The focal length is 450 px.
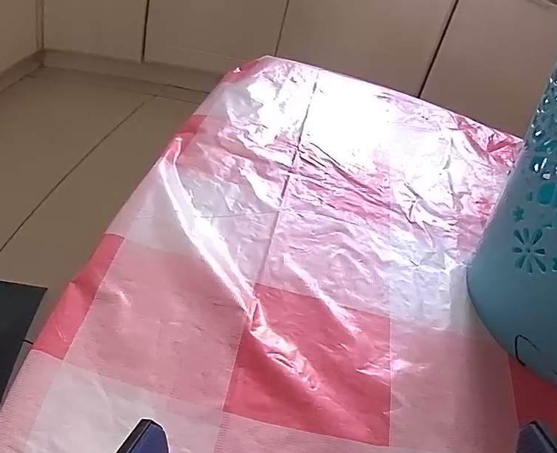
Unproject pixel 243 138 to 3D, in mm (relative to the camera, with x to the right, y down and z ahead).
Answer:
(-20, -49, 249)

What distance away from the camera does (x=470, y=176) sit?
10.83 inches

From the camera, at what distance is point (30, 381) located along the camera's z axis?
0.407 ft

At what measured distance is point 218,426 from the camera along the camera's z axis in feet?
0.420

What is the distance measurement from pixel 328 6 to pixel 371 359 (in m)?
1.019

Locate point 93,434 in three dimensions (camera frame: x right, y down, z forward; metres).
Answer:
(-0.057, 0.059, 0.117)

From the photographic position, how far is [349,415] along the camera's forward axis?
0.138 m

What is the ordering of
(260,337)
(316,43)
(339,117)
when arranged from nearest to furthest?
(260,337), (339,117), (316,43)

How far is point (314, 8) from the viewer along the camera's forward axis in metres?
1.005

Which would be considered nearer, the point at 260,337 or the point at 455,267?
the point at 260,337

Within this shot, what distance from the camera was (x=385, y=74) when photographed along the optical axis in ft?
3.493

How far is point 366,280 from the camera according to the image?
187 mm

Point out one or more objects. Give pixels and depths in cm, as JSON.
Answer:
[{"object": "tabletop", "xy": [307, 336], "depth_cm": 16.0}]

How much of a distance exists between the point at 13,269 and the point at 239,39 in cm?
76.4

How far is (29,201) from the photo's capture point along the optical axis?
2.700ft

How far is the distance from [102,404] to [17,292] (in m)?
0.643

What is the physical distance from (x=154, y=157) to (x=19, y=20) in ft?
2.176

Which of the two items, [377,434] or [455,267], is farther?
[455,267]
